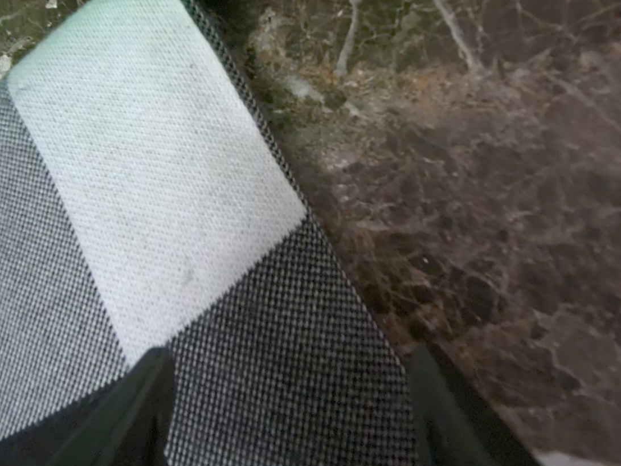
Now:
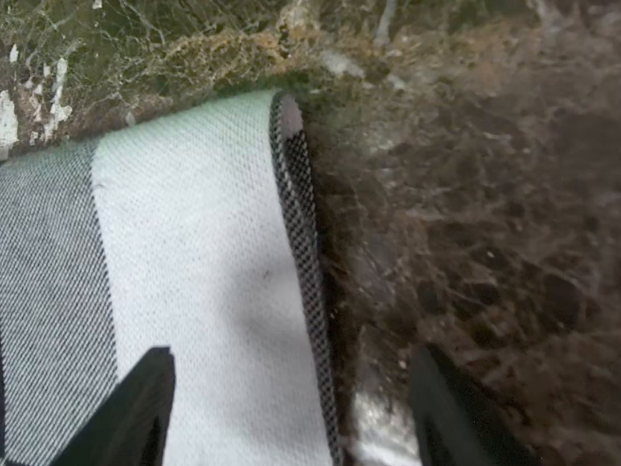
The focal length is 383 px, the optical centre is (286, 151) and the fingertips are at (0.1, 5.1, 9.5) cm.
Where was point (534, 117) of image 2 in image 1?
[461, 147]
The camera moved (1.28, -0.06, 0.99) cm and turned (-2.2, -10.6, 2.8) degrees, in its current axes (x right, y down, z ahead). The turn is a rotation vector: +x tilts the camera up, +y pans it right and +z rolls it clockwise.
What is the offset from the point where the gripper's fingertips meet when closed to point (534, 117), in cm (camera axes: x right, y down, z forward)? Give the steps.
Same point in image 1: (461, 147)
Lens distortion: small
With the camera's turn undone = (461, 147) rotated by (2.2, 10.6, -2.8) degrees = (555, 120)
Disparity in x = 555 - 534 = 21 px
Pixels from centre = 555 - 286 = 269 px
Depth = (focal length · move right - pixels from centre · move ahead) / disparity = (383 · 1.28 - 269 · 0.99) / 21 = (490.24 - 266.31) / 21 = 223.93 / 21 = 10.7 cm
Right of the camera = (x - centre x) · depth / focal length = (534 - 286) · 10.7 / 383 = 6.9 cm
Down from the camera = (y - centre y) · depth / focal length = (117 - 151) · 10.7 / 383 = -0.9 cm
From the fingertips = (right, down, depth) - fingertips = (6.9, -0.9, 10.7) - (0.1, 5.1, 9.5) = (6.8, -6.0, 1.2) cm
Between the fingers? no
